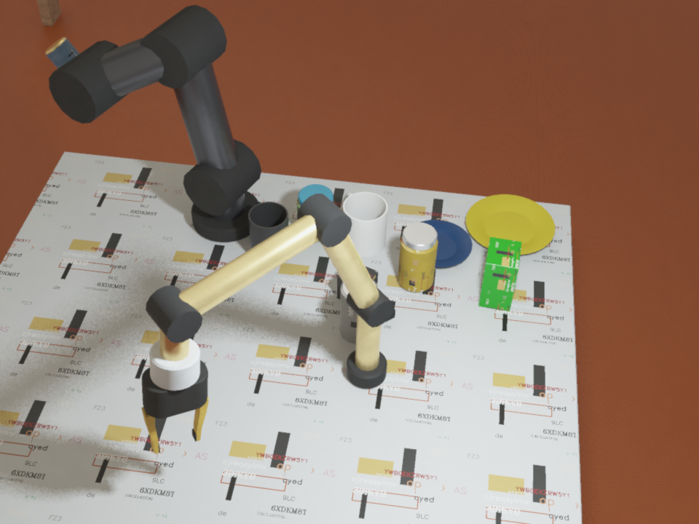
The plate @ x=510, y=222 appears at a camera distance of 6.5 feet.
The box @ x=500, y=274 appears at a camera distance of 5.8 feet.
The jar @ x=417, y=257 appears at a camera distance of 5.8 feet.
The mug @ x=367, y=231 appears at a camera distance of 6.1 feet.
